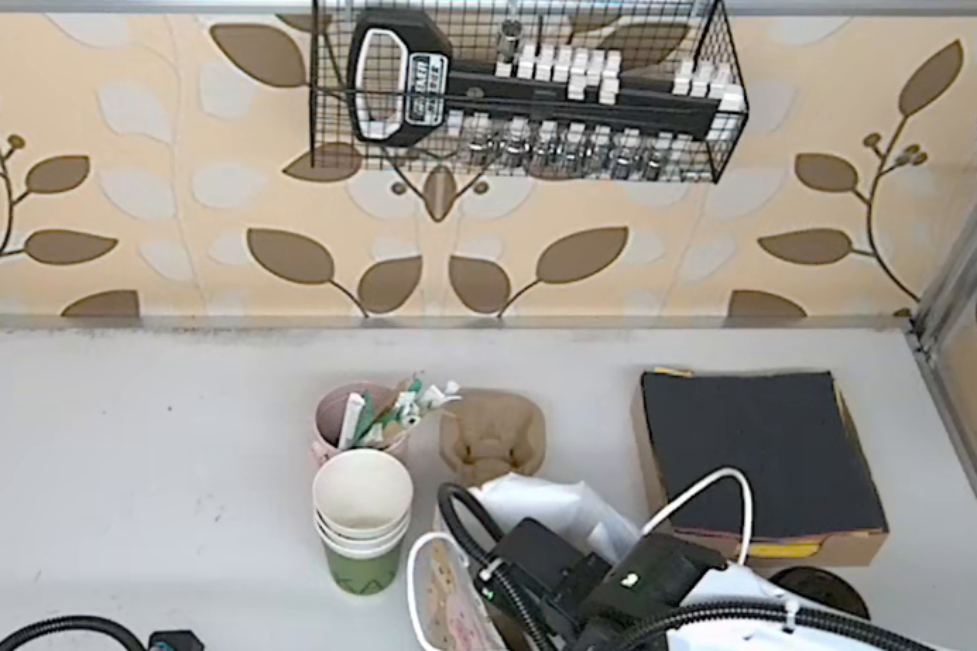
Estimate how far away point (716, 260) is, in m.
1.20
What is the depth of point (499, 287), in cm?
123.1
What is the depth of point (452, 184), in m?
1.12
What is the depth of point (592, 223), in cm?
115.8
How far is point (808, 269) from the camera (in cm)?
119.5
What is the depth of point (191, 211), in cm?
113.6
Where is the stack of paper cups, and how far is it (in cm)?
(360, 504), 96.7 cm
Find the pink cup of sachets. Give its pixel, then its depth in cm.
(348, 414), 90.0 cm
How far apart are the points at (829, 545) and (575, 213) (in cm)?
43.7
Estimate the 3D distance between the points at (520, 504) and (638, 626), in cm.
22.3
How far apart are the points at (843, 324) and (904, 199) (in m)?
0.17
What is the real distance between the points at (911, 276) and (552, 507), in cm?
68.7
